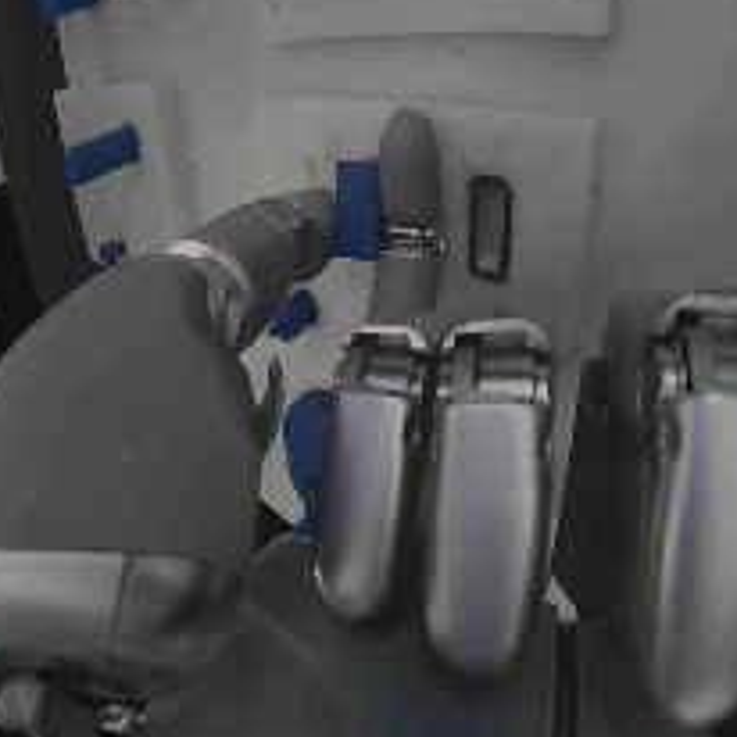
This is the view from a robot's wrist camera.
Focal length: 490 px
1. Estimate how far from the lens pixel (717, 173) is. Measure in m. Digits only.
0.092
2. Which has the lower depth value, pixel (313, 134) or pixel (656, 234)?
pixel (656, 234)
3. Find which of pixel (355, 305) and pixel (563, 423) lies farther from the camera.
pixel (355, 305)
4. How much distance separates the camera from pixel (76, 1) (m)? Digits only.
0.201
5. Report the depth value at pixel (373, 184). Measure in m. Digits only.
0.125
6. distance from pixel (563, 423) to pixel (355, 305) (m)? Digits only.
0.082
